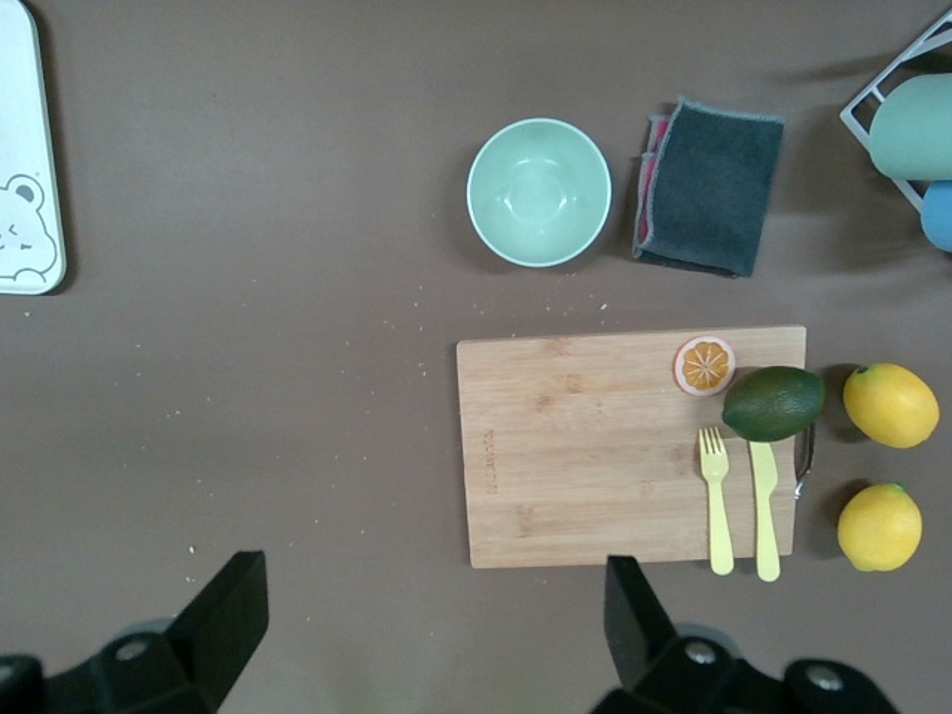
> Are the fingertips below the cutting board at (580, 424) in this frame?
Yes.
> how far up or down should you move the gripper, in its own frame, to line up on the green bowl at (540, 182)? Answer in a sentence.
In end-effector coordinates, the vertical delta from the gripper's pointing axis to the green bowl is 0.176 meters up.
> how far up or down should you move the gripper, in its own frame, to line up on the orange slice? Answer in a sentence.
In end-effector coordinates, the vertical delta from the gripper's pointing axis to the orange slice is 0.012 meters up.
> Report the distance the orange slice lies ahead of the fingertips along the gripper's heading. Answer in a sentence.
Moving straight along its axis, the tool tip reaches the level of the orange slice after 0.376 meters.
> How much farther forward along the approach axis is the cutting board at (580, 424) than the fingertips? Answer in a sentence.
The gripper's remaining advance to be level with the cutting board is 0.390 meters.
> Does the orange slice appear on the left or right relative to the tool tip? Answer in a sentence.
In the photo, the orange slice is found to the right of the gripper.
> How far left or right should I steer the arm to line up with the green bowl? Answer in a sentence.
Relative to the jaws, the side-to-side position of the green bowl is 0.069 meters to the right.
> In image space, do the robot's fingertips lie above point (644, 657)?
Yes.
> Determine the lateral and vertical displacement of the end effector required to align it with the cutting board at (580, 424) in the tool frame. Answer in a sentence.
To line the gripper up with the cutting board at (580, 424) in its own frame, it should move 0.112 meters to the right and 0.049 meters down.
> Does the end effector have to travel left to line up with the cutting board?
No
